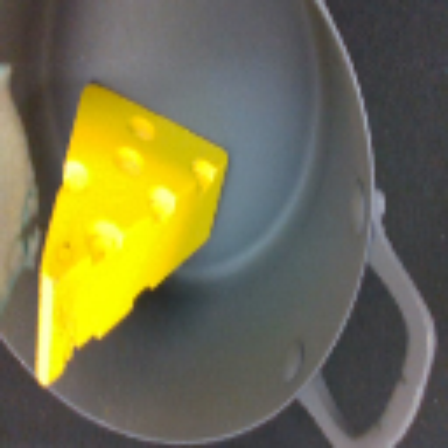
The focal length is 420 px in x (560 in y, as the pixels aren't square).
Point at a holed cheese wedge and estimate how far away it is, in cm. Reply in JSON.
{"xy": [124, 229], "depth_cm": 13.0}
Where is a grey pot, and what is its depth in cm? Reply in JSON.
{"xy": [306, 194], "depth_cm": 16.4}
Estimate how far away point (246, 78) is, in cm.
15.7
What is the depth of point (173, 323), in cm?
17.4
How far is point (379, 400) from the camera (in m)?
0.22
